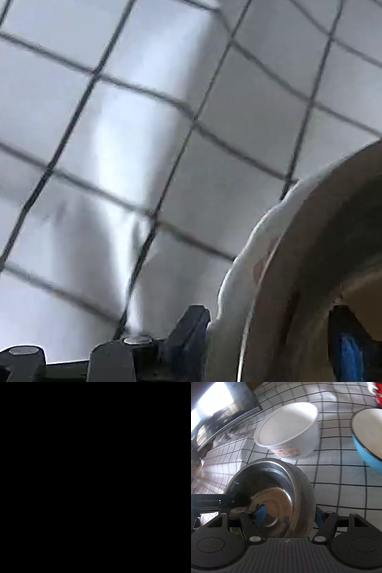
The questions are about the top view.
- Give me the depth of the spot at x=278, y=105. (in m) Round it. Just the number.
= 0.21
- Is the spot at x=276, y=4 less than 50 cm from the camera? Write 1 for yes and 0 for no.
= 1
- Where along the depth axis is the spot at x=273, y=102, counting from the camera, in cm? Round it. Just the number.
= 21
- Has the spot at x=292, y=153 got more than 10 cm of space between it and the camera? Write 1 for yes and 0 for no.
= 1
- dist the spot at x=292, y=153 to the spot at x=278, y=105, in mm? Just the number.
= 21
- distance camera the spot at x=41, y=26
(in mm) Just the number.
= 187
